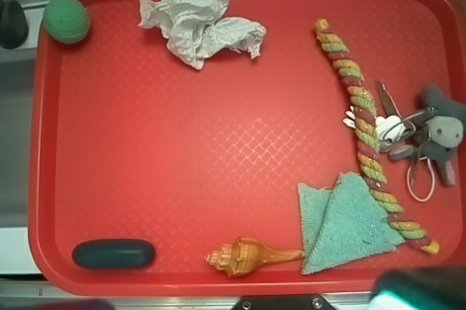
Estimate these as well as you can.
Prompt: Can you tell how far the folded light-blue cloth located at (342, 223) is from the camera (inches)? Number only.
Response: 10.5

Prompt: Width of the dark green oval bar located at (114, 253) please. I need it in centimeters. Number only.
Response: 2.4

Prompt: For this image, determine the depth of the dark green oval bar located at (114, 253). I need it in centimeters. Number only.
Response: 25.7

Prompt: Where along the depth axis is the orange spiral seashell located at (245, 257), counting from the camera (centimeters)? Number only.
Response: 25.4

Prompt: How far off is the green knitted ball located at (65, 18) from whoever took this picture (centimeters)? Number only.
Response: 27.2

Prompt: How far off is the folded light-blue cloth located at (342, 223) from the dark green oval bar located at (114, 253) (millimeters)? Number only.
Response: 186

